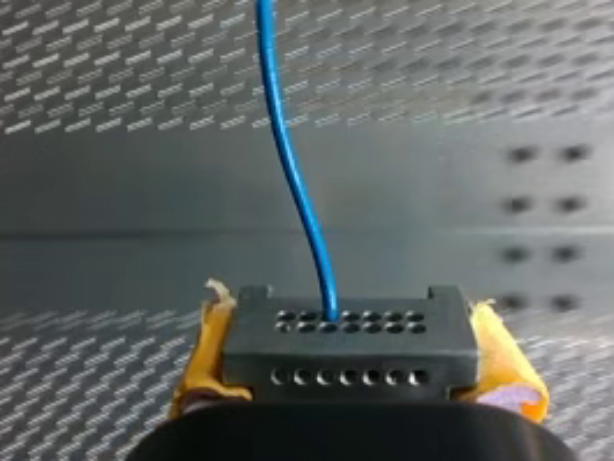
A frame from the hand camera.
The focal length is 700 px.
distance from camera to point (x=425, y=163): 42.5 centimetres.
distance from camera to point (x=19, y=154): 45.8 centimetres.
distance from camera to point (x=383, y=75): 42.3 centimetres.
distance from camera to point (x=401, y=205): 43.0 centimetres.
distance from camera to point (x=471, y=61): 41.5 centimetres.
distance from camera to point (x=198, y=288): 45.3 centimetres.
